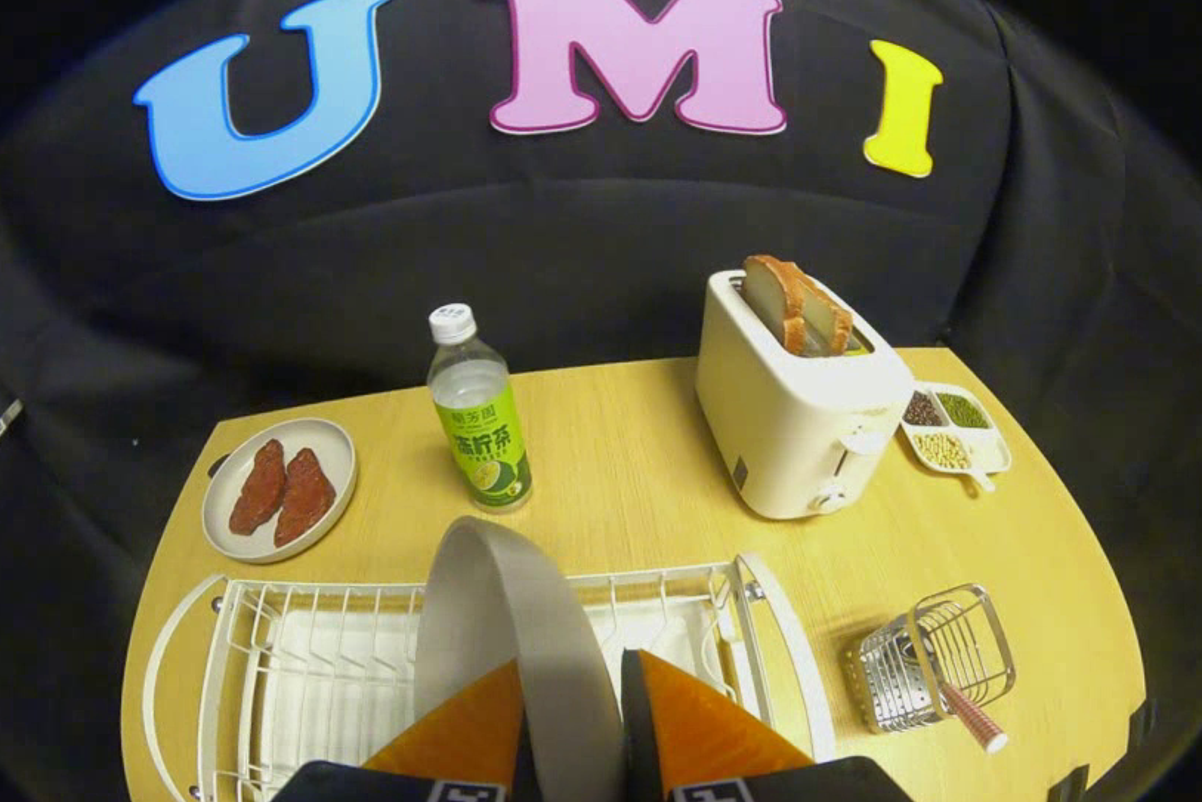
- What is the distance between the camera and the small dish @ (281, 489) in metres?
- 0.422 m
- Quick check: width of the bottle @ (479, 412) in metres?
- 0.056 m
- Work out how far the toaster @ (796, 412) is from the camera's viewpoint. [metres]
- 0.314 m
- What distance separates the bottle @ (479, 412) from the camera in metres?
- 0.331 m
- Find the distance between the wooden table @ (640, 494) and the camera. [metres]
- 0.450 m
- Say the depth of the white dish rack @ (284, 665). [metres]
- 0.307 m
